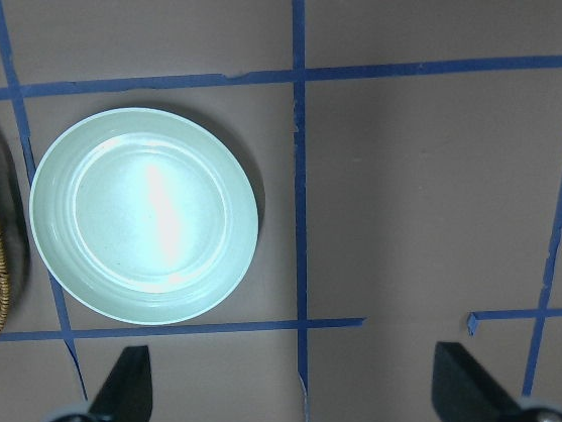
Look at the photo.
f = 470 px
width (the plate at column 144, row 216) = 19.6 cm
